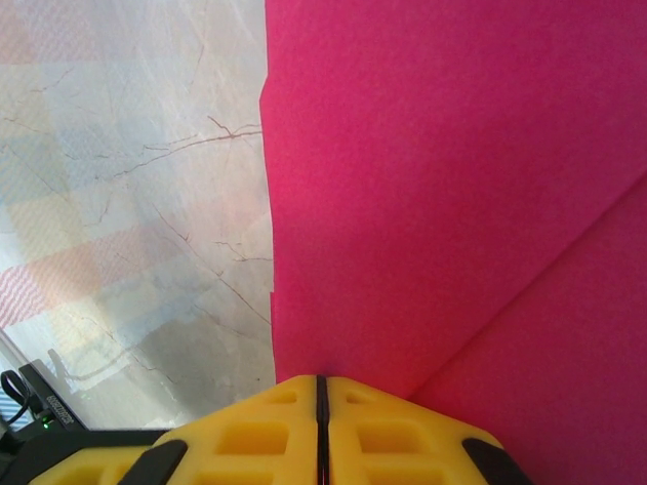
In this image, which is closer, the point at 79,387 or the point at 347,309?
the point at 347,309

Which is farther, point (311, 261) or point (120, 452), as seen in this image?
point (120, 452)

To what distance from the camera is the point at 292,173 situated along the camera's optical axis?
75 millimetres

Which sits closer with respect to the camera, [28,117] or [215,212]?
[215,212]

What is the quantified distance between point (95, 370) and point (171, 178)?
0.186 metres

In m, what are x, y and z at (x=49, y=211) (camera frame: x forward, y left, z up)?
(0.182, 0.126, 0.014)

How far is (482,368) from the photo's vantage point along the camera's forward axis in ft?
0.211

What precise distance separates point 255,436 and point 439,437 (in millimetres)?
31

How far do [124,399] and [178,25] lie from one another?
0.661 feet

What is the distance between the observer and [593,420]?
5.6cm

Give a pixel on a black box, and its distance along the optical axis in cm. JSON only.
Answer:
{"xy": [35, 400], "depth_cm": 37.6}

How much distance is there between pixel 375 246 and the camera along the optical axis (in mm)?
68

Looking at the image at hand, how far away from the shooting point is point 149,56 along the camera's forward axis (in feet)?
0.301

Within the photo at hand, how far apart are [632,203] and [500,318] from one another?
2.3 cm

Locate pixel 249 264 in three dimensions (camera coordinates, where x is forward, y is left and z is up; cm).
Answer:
(9.6, 1.8, -0.5)

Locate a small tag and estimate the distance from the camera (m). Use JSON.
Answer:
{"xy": [58, 410], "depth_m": 0.349}

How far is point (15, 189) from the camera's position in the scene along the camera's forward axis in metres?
0.204

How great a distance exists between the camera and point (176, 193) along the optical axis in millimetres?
105

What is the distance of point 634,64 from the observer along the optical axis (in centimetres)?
4.1
